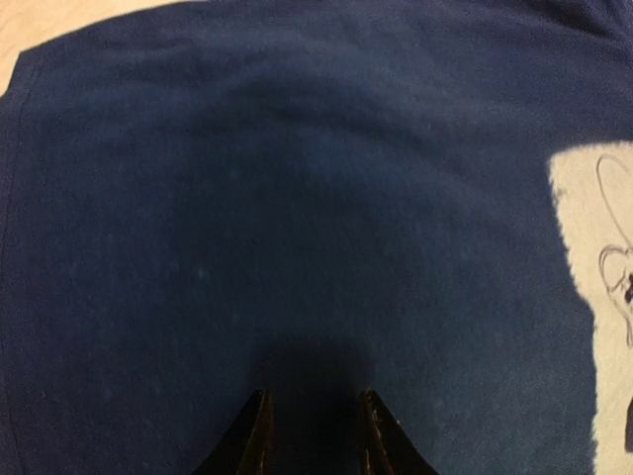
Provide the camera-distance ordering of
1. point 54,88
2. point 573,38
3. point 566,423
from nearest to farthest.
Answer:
point 566,423, point 54,88, point 573,38

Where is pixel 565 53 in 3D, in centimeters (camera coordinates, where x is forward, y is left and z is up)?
(14.2, -14.9, 10.6)

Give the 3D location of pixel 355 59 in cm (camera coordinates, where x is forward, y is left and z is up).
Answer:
(13.0, -1.8, 7.3)

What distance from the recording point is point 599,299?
0.103m

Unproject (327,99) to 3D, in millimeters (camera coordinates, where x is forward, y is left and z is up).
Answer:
(123, -5, 51)

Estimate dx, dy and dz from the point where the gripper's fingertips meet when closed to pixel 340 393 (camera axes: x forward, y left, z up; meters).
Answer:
(0.002, -0.008, 0.004)

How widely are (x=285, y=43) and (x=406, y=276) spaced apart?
4.33 inches

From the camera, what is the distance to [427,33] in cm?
13.7

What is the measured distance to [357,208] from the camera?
111 millimetres

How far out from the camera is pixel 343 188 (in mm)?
113

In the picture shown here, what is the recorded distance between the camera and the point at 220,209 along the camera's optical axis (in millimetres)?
111

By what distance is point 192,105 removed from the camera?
12.2 cm

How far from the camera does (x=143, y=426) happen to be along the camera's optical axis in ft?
0.298

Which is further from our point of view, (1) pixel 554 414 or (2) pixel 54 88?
(2) pixel 54 88

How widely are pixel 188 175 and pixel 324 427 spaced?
0.317ft

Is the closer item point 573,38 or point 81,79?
point 81,79

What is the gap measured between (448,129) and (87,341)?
15.7cm

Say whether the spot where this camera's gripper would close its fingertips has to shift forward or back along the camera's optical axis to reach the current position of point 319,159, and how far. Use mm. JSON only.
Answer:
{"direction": "forward", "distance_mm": 23}

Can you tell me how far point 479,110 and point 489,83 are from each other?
0.020m

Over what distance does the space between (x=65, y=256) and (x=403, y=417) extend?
0.134 metres

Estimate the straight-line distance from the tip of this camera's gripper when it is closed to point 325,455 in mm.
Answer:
18

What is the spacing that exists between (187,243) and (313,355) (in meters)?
0.055

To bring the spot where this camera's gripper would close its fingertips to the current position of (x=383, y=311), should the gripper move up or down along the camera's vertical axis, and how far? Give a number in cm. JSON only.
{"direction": "up", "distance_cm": 2.8}

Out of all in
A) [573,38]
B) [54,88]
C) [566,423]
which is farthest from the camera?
[573,38]

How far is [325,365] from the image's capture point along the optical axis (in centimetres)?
9.8

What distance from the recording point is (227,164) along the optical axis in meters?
0.115

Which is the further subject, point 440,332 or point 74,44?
point 74,44
